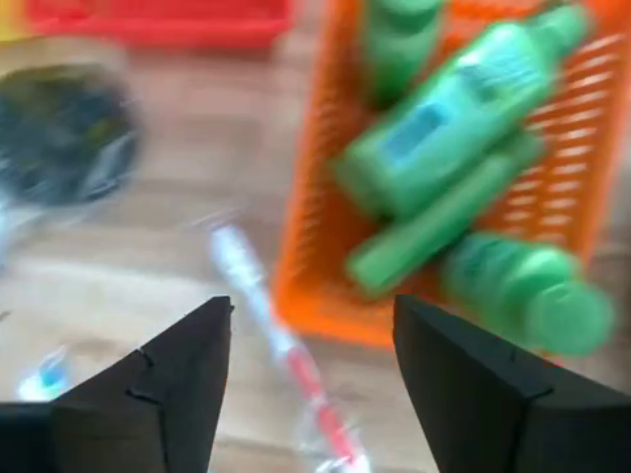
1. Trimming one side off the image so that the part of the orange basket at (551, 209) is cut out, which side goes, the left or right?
Right.
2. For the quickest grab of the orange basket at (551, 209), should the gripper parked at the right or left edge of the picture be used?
Right.
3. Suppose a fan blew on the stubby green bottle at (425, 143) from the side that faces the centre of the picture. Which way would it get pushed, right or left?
Right.
